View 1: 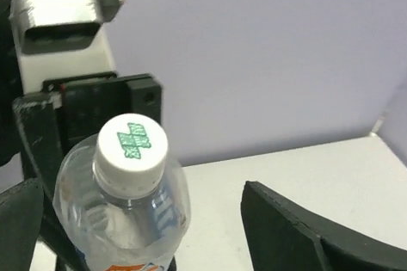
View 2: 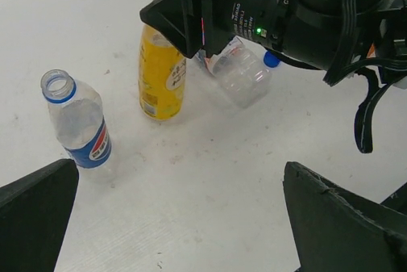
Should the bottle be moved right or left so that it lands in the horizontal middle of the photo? right
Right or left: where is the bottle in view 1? left
